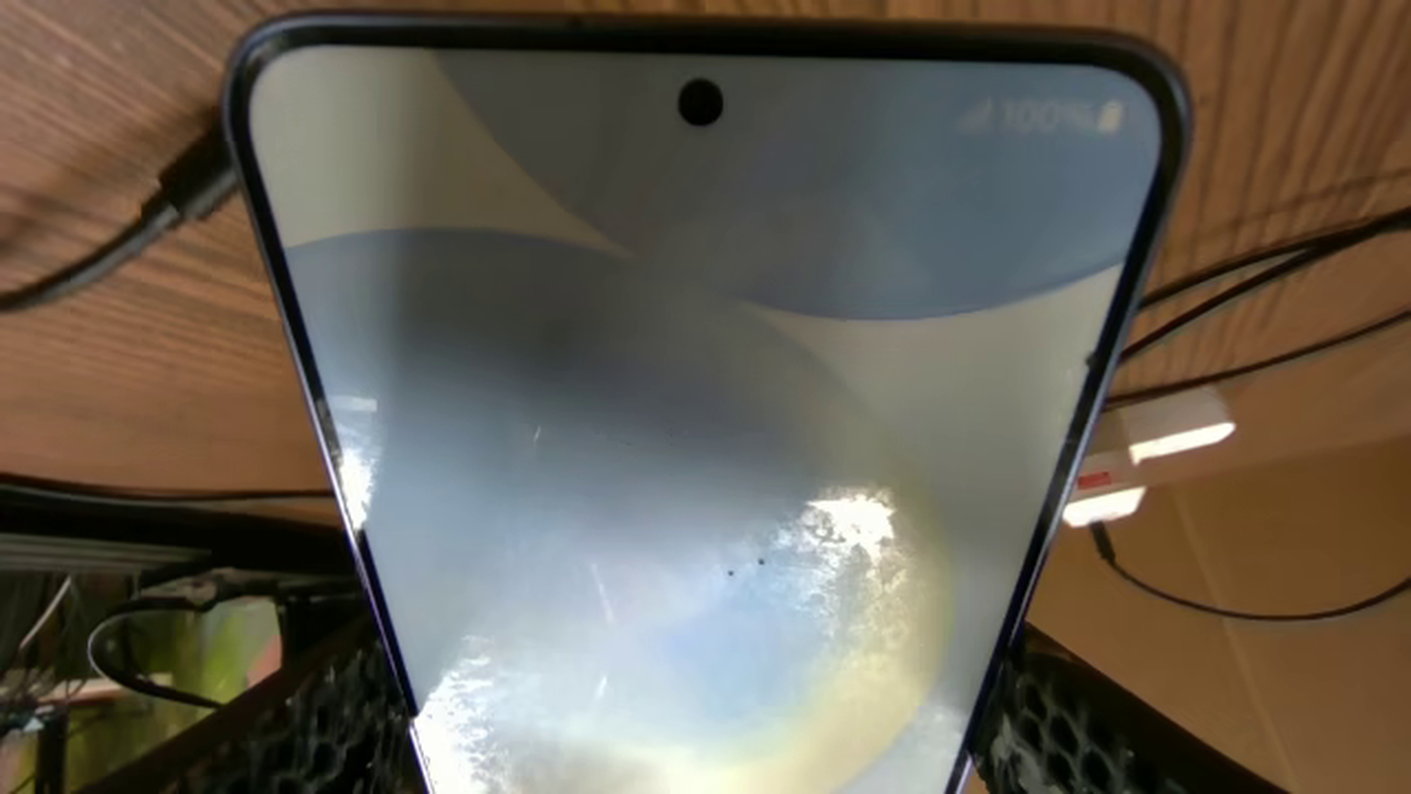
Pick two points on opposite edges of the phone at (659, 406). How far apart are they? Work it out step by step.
Real size: about 7.5 cm
Opposite edges: (309, 403), (1093, 410)
Apparent size = sqrt((1093 - 309)^2 + (410 - 403)^2) = 784 px
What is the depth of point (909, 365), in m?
0.07
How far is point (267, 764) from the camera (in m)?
0.06
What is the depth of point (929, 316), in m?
0.06
